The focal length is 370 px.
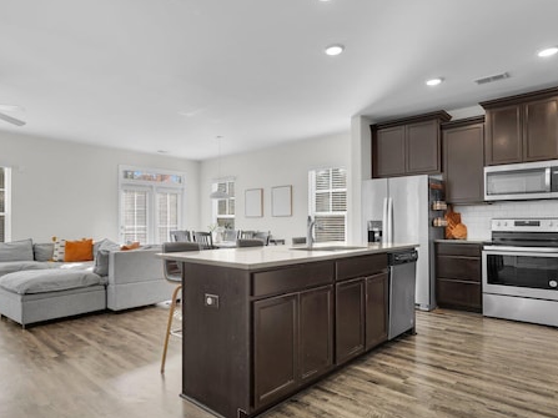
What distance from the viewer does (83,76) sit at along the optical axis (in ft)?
13.0

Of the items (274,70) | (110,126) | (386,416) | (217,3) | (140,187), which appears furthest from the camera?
(140,187)

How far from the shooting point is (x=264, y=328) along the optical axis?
2.15 meters

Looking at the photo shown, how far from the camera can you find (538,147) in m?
4.65

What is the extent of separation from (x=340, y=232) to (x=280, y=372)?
16.2 feet

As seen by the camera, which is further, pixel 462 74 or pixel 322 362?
pixel 462 74

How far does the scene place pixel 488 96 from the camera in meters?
5.00

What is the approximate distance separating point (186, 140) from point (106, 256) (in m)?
3.25

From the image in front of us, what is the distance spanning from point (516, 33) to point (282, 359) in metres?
3.28

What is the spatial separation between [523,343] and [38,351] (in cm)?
451

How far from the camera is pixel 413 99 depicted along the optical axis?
5.03 metres

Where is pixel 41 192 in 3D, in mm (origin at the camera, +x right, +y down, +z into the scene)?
(-4427, -300, 6596)

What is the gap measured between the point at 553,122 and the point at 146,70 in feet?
15.0

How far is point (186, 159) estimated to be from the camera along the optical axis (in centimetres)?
929

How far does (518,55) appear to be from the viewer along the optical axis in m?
3.81

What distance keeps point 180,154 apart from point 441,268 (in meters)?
6.03

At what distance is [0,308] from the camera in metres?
4.18

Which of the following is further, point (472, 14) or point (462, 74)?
point (462, 74)

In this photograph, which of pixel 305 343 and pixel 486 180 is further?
pixel 486 180

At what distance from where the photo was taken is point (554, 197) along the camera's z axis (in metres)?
4.54

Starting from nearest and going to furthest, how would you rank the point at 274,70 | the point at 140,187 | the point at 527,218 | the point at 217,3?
the point at 217,3
the point at 274,70
the point at 527,218
the point at 140,187

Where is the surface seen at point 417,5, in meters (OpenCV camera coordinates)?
(1.00, -1.48, 2.87)

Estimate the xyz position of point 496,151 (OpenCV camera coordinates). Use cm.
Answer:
(266, -70, 491)
